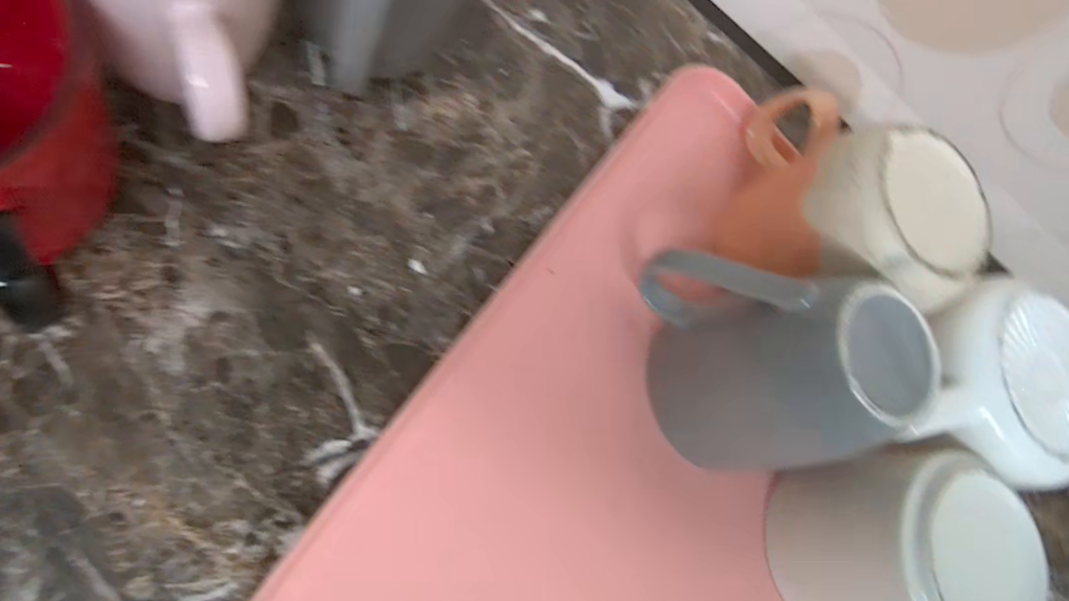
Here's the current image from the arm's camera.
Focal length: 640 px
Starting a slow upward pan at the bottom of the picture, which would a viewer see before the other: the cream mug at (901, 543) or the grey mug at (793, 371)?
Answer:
The cream mug.
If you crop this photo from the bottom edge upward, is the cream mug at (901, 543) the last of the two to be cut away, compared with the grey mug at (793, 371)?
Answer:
No.
